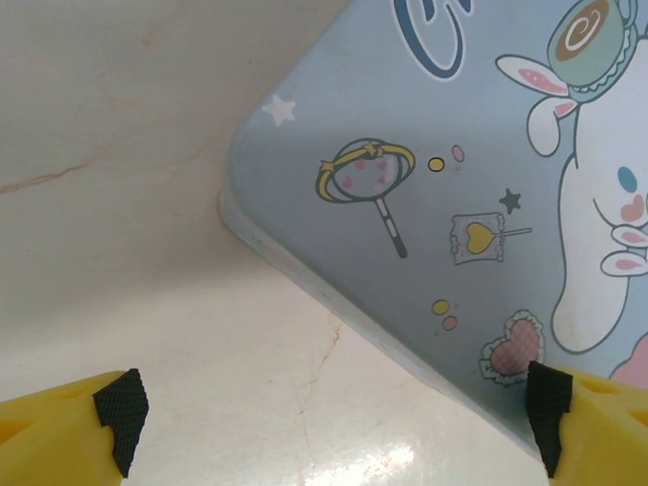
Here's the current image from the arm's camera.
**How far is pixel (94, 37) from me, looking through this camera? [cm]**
13.0 cm

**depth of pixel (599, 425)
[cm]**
6.8 cm

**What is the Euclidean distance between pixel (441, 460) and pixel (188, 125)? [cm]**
16.8 cm

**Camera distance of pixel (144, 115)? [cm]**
13.4 cm

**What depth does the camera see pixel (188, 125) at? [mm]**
138 mm

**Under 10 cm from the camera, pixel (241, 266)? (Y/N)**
N

